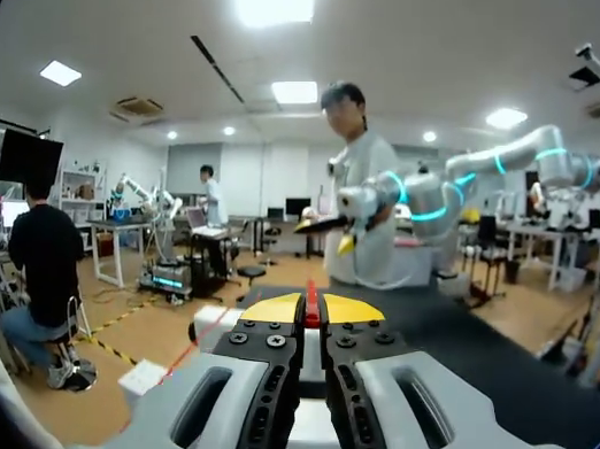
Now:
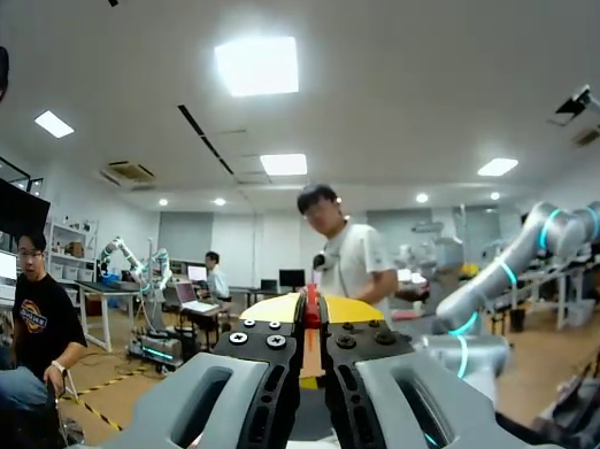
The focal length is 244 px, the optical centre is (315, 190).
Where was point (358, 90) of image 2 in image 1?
[371, 22]
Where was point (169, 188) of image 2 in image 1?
[178, 121]
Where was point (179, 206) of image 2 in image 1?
[188, 138]
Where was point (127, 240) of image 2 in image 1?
[135, 176]
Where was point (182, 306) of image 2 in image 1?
[192, 231]
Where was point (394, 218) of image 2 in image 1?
[402, 154]
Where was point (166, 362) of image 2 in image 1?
[175, 290]
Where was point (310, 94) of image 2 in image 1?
[325, 25]
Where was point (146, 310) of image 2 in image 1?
[157, 239]
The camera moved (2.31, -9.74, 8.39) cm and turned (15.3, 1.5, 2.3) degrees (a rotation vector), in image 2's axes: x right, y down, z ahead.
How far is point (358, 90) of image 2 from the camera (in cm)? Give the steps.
In image 1: (371, 22)
Lens distortion: too large to triangulate
Estimated depth ≈ 200.0 cm
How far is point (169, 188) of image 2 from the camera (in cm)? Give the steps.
In image 1: (178, 121)
Lens distortion: too large to triangulate
Estimated depth ≈ 400.0 cm
